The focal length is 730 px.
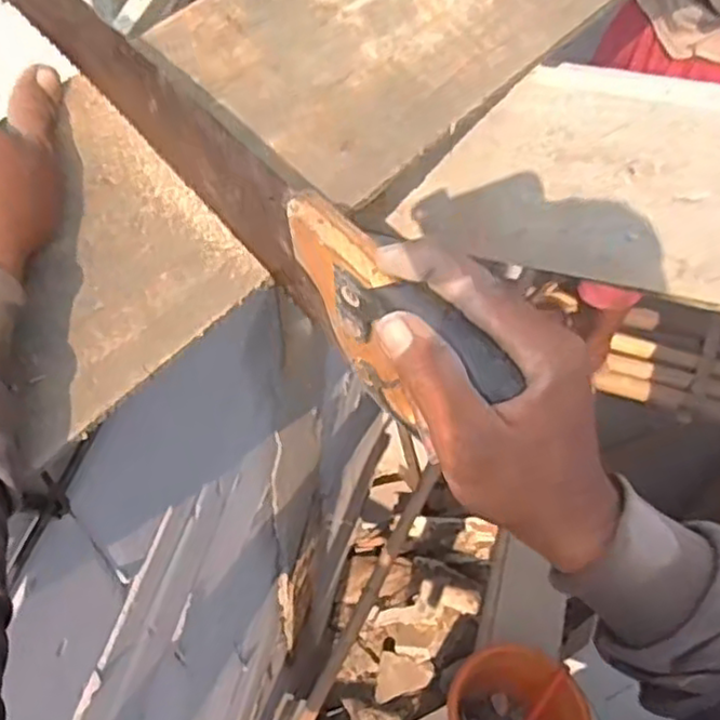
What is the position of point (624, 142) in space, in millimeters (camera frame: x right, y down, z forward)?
(194, -159, 595)

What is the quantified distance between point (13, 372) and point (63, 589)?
0.24 meters

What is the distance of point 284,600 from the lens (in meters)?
1.75

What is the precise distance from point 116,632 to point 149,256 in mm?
419

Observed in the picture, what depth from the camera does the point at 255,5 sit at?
513 mm

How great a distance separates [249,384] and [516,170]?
426 millimetres

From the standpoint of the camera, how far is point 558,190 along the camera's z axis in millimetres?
639

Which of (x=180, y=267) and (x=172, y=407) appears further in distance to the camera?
(x=172, y=407)

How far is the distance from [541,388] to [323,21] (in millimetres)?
329

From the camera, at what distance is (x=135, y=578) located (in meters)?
0.69

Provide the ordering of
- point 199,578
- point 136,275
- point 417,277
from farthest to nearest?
point 199,578, point 136,275, point 417,277

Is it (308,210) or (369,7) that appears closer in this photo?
(308,210)

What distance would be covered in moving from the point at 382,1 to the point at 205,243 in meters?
0.23

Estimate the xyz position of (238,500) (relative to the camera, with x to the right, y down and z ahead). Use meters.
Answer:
(-0.175, 0.200, 1.010)

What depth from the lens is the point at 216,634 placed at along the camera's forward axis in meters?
1.08

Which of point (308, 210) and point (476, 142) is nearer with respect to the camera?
point (308, 210)

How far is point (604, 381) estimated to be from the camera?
212.0 cm

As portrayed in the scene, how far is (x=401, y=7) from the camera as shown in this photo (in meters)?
0.55

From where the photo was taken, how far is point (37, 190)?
37.9 centimetres

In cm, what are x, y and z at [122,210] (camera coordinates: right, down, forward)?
(-14.0, -8.6, 42.6)

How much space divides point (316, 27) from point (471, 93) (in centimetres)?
11.4

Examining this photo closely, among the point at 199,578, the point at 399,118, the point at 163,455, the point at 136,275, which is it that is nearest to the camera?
the point at 136,275

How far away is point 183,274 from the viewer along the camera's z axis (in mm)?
422
